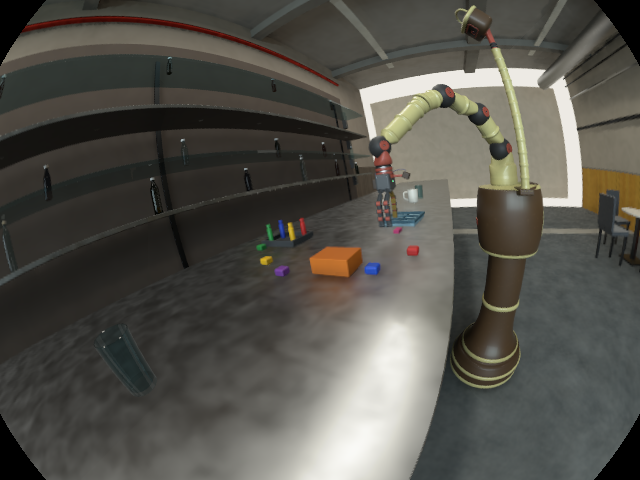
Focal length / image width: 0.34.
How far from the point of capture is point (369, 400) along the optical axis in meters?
0.200

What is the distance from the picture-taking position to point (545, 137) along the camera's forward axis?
461.5 cm

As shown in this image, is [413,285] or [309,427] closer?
[309,427]

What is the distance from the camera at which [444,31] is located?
2.727 m

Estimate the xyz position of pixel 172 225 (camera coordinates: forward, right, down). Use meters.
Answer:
(1.614, -1.286, -0.126)

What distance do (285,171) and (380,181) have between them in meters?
2.373

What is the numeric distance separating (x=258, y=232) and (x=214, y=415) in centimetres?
239.5

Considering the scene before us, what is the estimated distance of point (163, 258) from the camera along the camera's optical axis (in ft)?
5.102

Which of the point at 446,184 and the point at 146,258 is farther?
the point at 446,184

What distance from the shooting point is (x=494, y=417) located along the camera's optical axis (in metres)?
0.676

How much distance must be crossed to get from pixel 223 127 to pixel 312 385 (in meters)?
2.290

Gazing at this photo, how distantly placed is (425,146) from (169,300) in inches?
375.57

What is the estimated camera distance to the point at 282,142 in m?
2.795

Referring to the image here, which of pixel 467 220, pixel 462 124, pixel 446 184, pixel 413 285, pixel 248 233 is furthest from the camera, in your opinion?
pixel 462 124

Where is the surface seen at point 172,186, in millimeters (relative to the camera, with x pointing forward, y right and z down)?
(1610, -1314, -477)

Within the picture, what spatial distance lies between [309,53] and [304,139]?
2928mm

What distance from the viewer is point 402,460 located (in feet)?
0.385

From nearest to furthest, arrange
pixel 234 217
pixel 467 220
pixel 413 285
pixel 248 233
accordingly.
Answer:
pixel 413 285 → pixel 234 217 → pixel 248 233 → pixel 467 220

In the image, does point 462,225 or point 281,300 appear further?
point 462,225

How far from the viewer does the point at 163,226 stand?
1.557 metres

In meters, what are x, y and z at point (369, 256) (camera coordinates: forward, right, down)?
(0.642, 0.148, 0.049)

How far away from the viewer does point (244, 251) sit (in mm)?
967

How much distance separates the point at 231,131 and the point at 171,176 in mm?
886
